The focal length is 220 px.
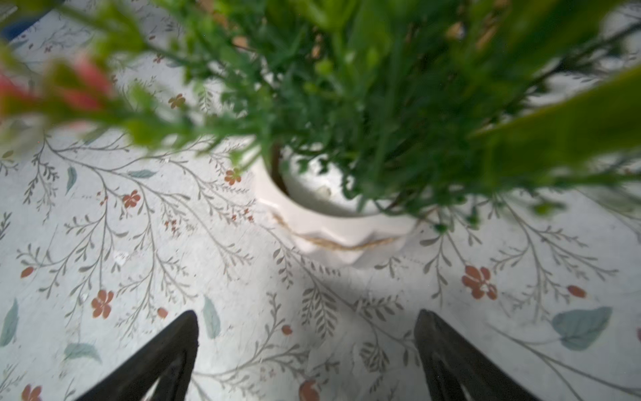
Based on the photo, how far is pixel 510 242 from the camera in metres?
0.142

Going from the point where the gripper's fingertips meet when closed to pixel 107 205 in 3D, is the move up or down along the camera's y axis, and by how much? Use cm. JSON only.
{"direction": "up", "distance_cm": 4.4}

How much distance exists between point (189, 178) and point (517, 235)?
0.239m

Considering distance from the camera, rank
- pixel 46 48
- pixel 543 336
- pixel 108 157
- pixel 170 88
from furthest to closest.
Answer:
pixel 46 48, pixel 170 88, pixel 108 157, pixel 543 336

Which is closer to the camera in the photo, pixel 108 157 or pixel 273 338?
pixel 273 338

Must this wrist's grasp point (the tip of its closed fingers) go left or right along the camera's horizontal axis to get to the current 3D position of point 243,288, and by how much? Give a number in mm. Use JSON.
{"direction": "left", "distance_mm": 47}

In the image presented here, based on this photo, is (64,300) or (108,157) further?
(108,157)

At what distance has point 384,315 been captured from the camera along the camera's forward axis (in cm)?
13.7

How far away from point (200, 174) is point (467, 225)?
20.1 centimetres

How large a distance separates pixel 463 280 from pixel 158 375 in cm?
15.7

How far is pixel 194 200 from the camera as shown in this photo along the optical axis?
0.584ft

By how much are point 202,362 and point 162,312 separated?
0.137 ft

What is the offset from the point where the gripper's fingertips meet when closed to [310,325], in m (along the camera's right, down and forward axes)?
(-0.002, 0.023, 0.044)

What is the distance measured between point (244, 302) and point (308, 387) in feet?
0.195

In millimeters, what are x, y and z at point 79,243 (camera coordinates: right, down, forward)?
(-183, 34, 176)

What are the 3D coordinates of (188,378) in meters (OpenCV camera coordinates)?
(-0.047, 0.064, 0.086)

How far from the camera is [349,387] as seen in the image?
4.98 inches

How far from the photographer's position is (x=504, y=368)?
12.2cm

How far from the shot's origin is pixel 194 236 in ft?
0.549

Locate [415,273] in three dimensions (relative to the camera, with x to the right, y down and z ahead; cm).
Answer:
(6.6, 4.5, 14.3)

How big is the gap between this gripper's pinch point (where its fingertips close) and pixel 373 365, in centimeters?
6.2

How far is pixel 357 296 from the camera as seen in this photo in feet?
0.466

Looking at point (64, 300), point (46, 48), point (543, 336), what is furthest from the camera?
point (46, 48)

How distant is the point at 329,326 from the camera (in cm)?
13.8

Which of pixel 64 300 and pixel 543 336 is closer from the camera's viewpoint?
pixel 543 336

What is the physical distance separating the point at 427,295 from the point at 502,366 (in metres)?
0.047

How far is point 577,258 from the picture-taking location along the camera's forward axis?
134 millimetres
